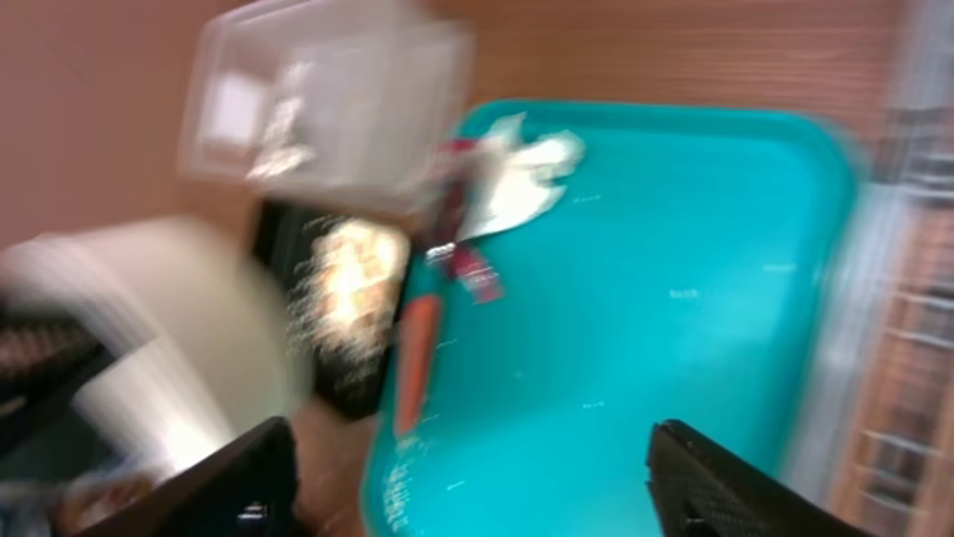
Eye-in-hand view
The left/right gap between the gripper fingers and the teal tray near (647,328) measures 11.7 cm right.
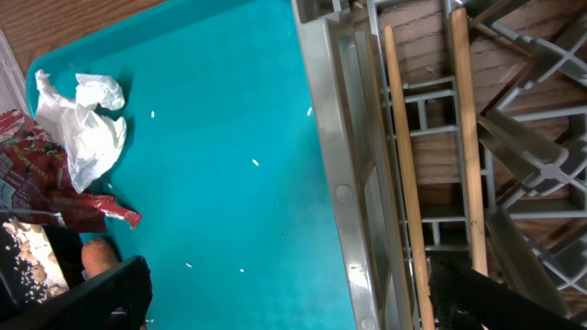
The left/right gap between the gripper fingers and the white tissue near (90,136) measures 16.5 cm left.
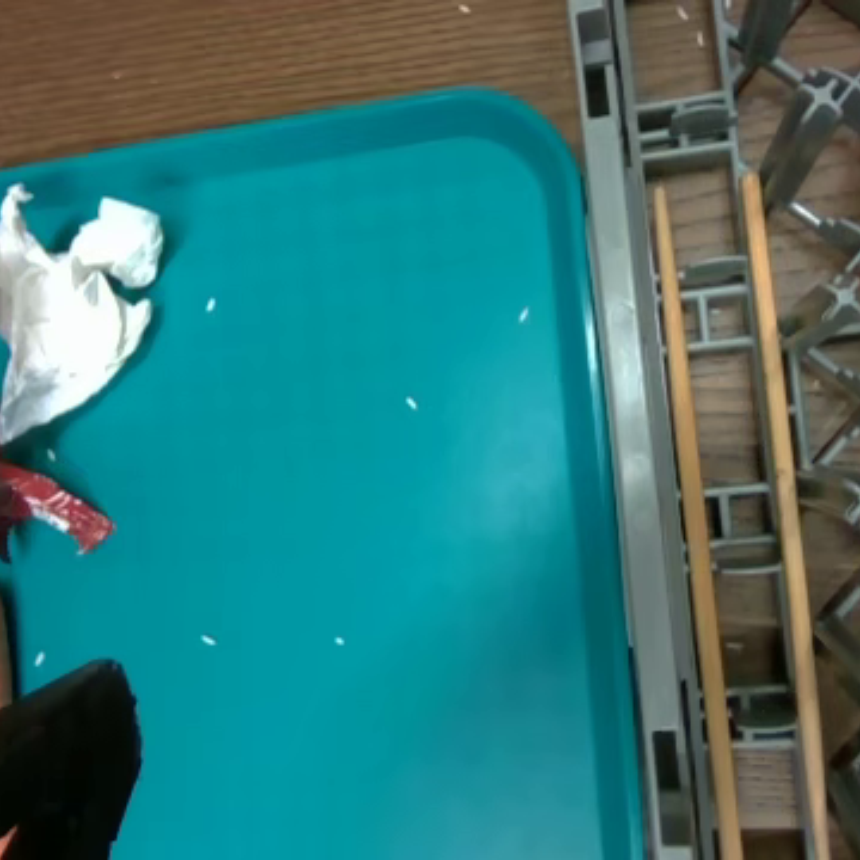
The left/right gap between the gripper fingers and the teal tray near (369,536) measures 5.5 cm left.
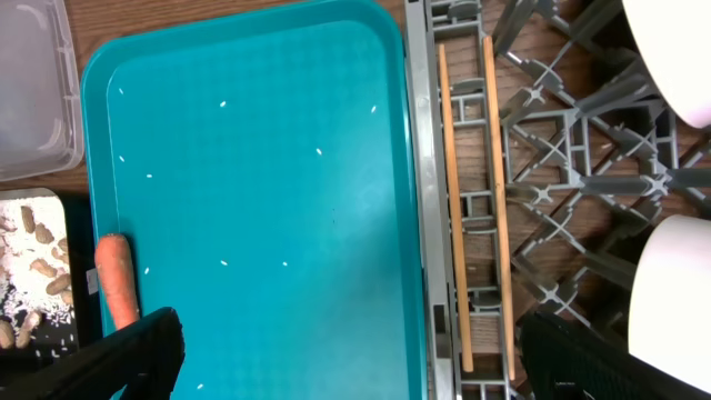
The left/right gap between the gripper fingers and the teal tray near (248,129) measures 9.3 cm left.
